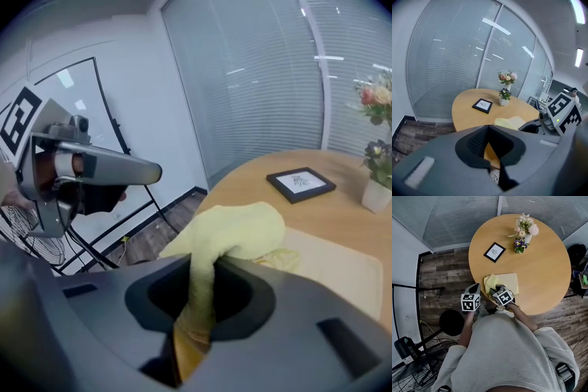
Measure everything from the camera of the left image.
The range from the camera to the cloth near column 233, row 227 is 10 centimeters.
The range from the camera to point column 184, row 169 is 145 centimeters.
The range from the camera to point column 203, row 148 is 115 centimeters.
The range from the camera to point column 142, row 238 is 123 centimeters.
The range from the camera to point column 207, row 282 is 8 centimeters.
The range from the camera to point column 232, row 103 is 66 centimeters.
